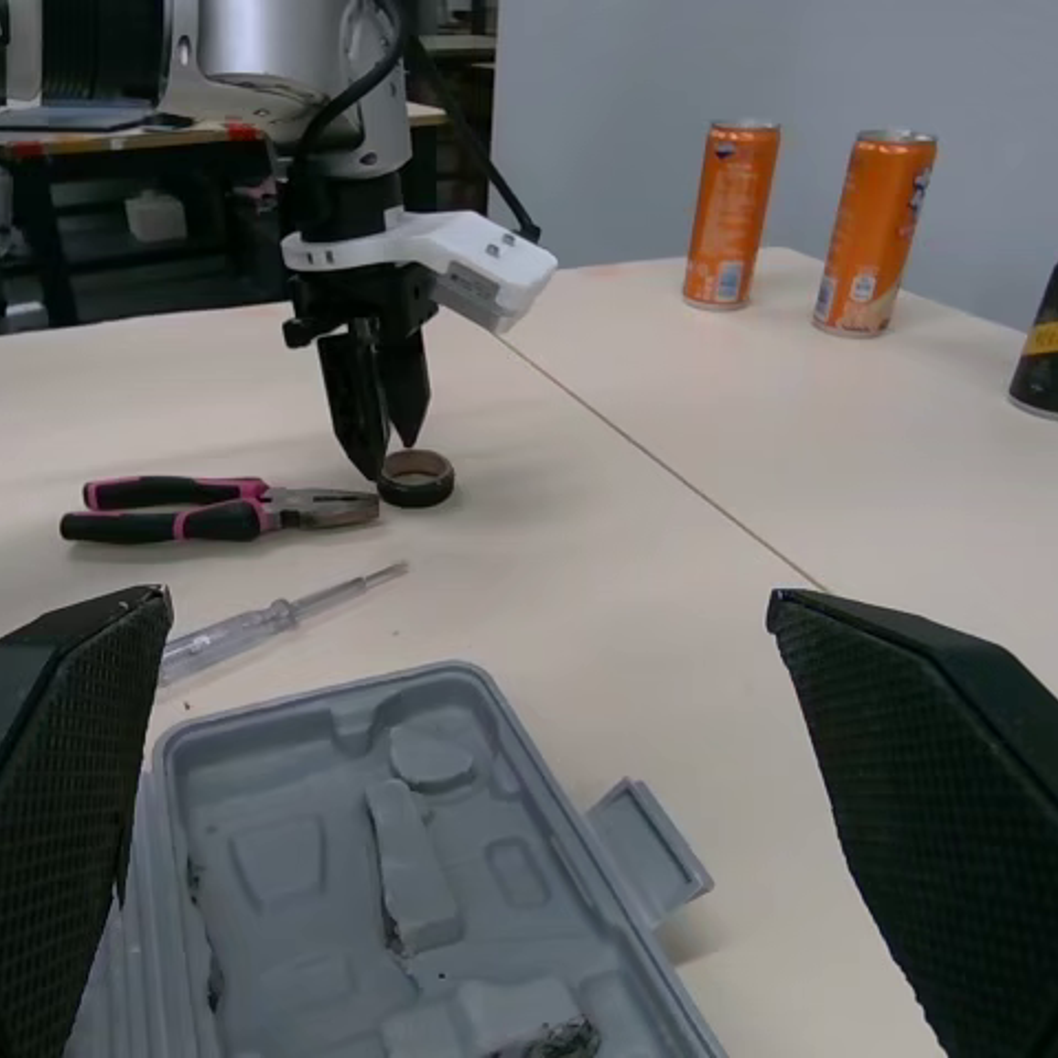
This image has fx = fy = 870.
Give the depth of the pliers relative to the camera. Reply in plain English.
Close to 0.420 m.

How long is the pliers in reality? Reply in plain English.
Around 0.152 m, longest side.

